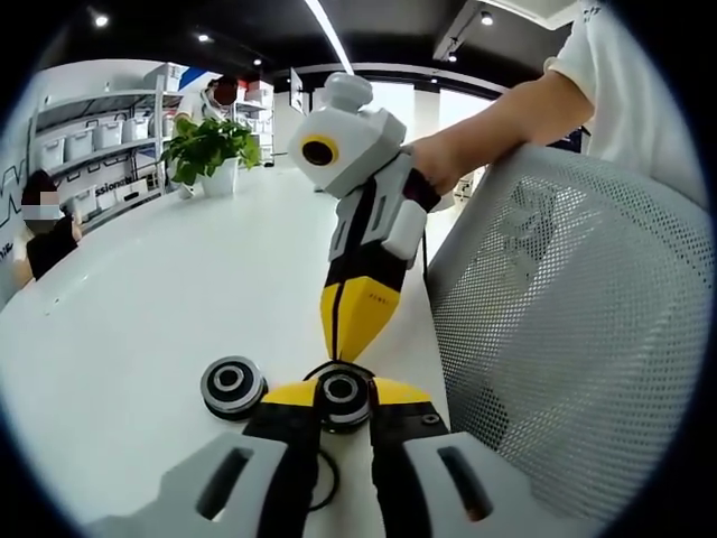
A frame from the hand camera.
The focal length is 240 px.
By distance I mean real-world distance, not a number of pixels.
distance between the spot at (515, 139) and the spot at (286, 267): 302 millimetres
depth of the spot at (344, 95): 129 millimetres
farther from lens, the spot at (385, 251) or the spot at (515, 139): the spot at (515, 139)
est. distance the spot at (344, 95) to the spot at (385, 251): 112 millimetres
